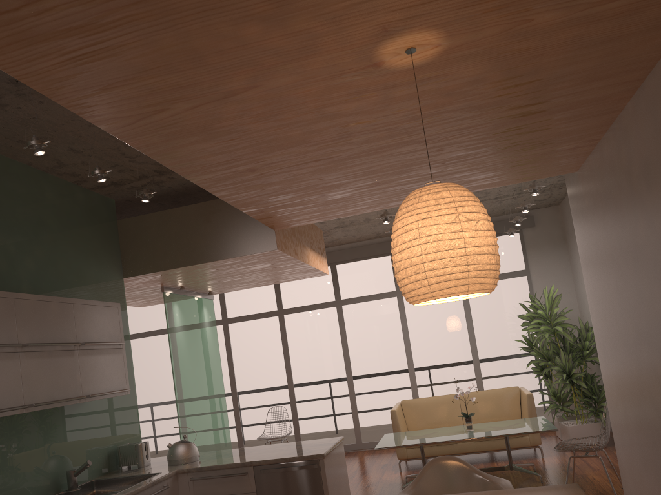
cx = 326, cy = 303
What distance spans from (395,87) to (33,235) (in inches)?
123

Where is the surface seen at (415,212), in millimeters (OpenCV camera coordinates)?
(331, -337, 2118)

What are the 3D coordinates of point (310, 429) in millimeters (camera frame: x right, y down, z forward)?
(-260, 2112, 9475)

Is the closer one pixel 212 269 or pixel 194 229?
pixel 194 229

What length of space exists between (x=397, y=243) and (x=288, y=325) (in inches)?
298

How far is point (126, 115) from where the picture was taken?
2.53 m

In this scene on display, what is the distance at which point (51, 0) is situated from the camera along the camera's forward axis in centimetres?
172

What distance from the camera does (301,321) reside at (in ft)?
31.6

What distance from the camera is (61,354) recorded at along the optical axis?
3869 millimetres

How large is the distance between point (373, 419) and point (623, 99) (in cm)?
684

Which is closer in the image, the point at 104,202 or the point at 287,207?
the point at 287,207

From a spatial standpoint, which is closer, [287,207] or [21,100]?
[21,100]

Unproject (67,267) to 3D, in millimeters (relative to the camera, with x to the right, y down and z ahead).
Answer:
(-2125, -287, 4677)

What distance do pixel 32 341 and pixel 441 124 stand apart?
2.84 meters

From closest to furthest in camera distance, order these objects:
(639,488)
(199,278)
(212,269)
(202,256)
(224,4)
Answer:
(224,4) → (639,488) → (202,256) → (212,269) → (199,278)

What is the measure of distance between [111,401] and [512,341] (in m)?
6.15

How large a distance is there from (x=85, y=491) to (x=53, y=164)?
101 inches

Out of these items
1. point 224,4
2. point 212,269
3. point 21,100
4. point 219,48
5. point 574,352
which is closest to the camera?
point 224,4

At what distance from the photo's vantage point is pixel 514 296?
8.89 m

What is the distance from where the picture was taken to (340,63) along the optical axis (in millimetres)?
2345

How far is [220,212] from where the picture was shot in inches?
208

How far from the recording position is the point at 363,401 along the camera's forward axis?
367 inches

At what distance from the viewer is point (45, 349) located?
372 cm
